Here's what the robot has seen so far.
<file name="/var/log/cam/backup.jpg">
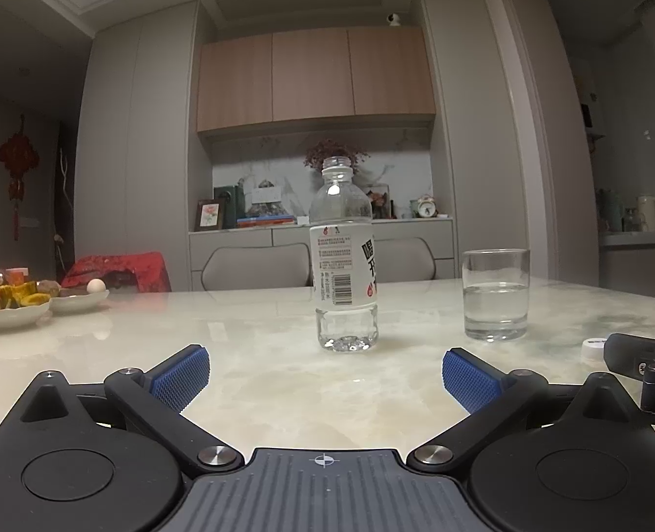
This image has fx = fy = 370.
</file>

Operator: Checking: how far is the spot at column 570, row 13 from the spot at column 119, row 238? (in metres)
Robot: 3.02 meters.
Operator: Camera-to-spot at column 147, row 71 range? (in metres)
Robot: 1.66 meters.
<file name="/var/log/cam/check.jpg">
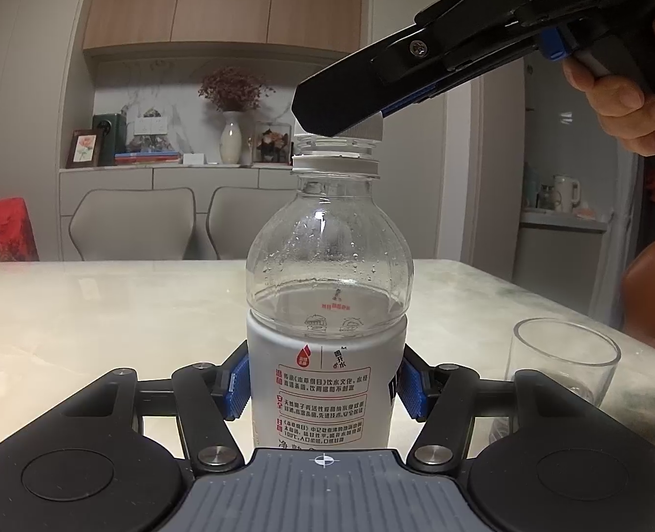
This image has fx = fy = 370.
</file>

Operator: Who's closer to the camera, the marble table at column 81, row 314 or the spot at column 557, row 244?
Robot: The marble table at column 81, row 314.
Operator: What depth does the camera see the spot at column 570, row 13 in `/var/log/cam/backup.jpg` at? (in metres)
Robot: 1.53 meters.
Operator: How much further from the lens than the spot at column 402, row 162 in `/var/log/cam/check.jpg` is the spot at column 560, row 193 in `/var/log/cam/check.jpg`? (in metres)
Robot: 0.50 meters.
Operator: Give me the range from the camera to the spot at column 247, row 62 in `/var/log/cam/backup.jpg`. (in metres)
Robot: 1.71 meters.
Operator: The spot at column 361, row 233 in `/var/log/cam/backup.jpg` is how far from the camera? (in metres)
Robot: 0.32 meters.
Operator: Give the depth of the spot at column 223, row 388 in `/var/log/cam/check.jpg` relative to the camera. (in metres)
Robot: 0.10 meters.
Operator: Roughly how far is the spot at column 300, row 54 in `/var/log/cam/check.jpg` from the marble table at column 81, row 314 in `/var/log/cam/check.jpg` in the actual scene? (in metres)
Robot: 1.50 meters.
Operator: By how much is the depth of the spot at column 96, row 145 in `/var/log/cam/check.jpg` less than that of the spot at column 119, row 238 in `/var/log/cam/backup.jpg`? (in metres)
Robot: 0.45 meters.
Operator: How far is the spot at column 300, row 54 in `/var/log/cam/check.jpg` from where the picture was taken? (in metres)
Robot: 1.46 meters.
